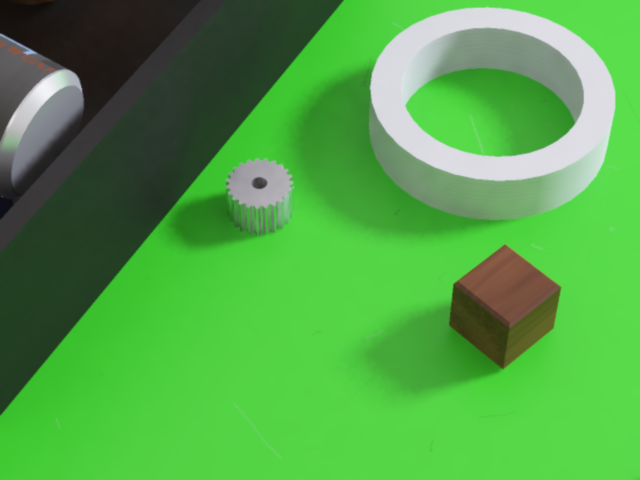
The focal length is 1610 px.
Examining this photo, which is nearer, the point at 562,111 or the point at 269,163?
the point at 269,163

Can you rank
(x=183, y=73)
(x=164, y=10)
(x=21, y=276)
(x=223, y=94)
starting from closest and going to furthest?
(x=21, y=276) < (x=183, y=73) < (x=223, y=94) < (x=164, y=10)

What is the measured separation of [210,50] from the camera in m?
0.632

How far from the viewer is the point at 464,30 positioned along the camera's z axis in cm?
69.2

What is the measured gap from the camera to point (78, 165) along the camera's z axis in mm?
571

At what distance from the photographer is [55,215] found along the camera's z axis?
1.872 ft

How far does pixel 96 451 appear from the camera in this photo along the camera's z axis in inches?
22.94

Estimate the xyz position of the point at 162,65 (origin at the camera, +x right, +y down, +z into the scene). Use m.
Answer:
(-0.059, -0.066, 0.604)

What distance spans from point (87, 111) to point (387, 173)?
0.434 feet

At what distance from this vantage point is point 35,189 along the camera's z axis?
56.4 cm

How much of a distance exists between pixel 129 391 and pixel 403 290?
4.50 inches

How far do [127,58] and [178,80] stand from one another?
0.328 feet

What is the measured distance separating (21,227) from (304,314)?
0.124 m

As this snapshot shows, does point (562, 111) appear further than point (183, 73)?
Yes

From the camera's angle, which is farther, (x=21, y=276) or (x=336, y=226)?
(x=336, y=226)

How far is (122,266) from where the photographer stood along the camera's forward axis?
0.637 meters

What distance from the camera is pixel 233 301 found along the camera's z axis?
0.627 m

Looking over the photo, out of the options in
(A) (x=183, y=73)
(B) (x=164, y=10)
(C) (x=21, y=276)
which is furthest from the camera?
(B) (x=164, y=10)

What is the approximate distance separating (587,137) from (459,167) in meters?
0.055

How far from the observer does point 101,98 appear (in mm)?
694

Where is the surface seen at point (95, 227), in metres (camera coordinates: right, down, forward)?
(-0.084, -0.005, 0.602)

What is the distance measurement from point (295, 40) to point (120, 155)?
13.7 cm

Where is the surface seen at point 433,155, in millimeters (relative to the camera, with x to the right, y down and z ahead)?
(45, -34, 644)
